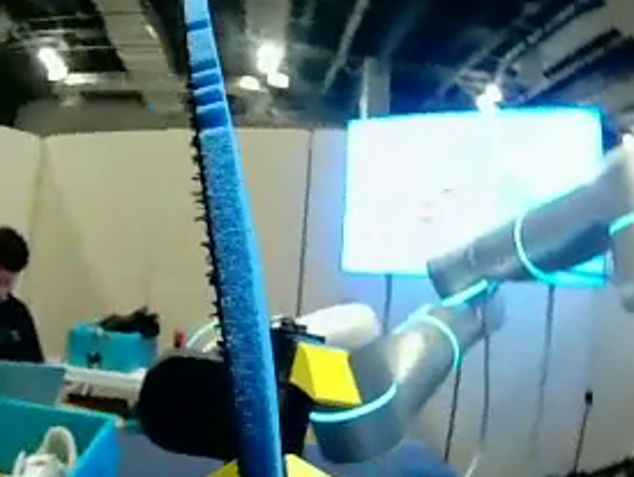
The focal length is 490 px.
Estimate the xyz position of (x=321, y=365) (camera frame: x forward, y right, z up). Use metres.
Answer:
(0.223, 0.003, -0.059)

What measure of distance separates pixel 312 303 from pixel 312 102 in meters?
4.08

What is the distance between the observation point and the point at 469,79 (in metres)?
5.42

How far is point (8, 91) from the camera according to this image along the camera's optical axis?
543.2cm

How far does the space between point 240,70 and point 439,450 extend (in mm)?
4839

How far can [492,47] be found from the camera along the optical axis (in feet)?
16.52

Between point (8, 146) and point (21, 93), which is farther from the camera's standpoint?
point (21, 93)

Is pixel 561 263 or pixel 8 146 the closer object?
pixel 561 263

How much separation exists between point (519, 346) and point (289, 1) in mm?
3928

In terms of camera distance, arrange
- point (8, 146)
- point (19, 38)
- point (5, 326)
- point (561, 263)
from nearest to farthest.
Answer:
1. point (561, 263)
2. point (5, 326)
3. point (8, 146)
4. point (19, 38)

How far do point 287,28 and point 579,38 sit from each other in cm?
319.6

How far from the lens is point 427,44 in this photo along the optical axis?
5.25 metres

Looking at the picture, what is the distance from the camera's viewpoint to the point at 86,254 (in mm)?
2475

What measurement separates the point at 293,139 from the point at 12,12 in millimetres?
4284

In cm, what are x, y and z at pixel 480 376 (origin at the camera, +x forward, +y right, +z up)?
(228.5, 83.2, -67.9)

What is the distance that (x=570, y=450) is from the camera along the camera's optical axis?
2.31 meters

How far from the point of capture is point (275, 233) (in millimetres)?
2409

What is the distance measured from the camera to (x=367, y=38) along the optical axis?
5209 mm

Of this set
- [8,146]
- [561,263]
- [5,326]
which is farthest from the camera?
[8,146]

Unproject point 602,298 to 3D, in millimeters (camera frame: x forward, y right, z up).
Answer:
(2452, 1655, -314)

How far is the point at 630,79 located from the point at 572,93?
30.62 inches

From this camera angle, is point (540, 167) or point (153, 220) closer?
point (540, 167)

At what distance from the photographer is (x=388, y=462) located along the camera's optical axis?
3.147ft
